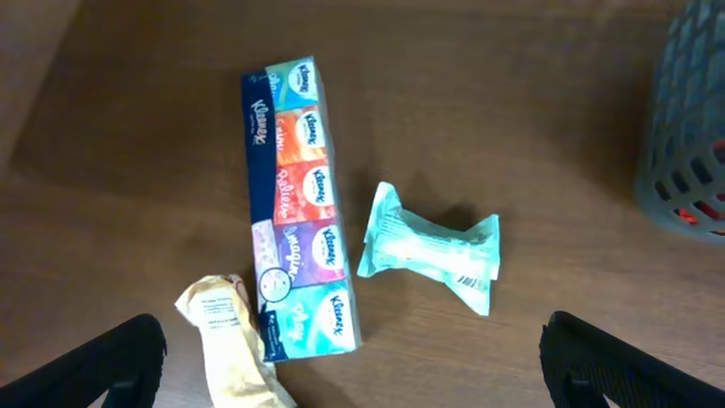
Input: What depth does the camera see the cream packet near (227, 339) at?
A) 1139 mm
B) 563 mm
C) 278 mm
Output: C
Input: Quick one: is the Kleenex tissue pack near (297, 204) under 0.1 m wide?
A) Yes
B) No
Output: A
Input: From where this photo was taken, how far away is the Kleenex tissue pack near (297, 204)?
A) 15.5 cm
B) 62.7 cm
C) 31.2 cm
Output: C
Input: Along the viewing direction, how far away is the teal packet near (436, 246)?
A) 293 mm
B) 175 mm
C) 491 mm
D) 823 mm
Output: A
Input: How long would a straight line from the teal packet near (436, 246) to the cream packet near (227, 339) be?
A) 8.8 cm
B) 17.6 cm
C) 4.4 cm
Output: B
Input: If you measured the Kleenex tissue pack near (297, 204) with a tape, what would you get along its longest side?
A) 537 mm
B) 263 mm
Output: B
